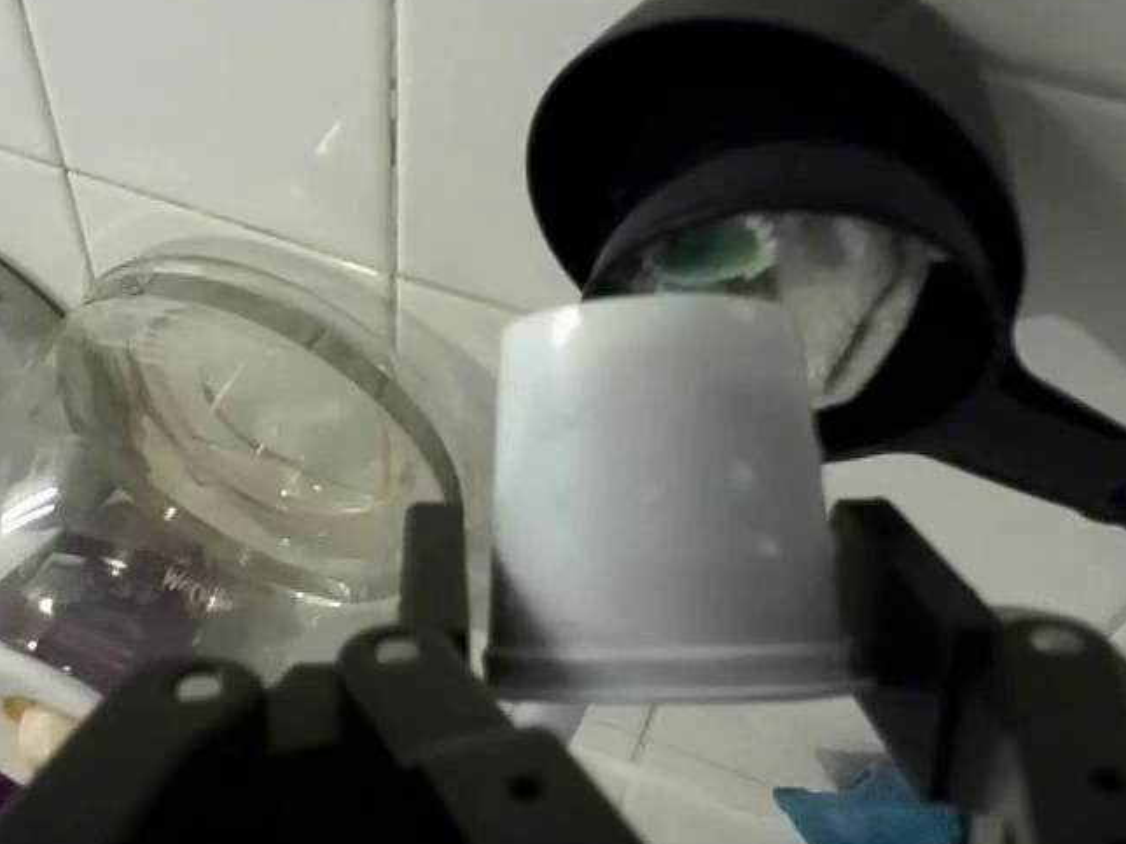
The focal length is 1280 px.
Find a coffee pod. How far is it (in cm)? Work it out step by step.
Pixel: (663, 462)
Endpoints: (663, 292), (673, 701)
Size in pixels = sqrt((673 - 663)**2 + (701 - 292)**2) = 409 px
True size ~ 5.2 cm
Distance = focal length * true size / size in pixels = 1280 * 5.2 / 409 = 16.3 cm
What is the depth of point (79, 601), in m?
0.361
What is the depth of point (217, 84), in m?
0.350
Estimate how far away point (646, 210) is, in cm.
22.2
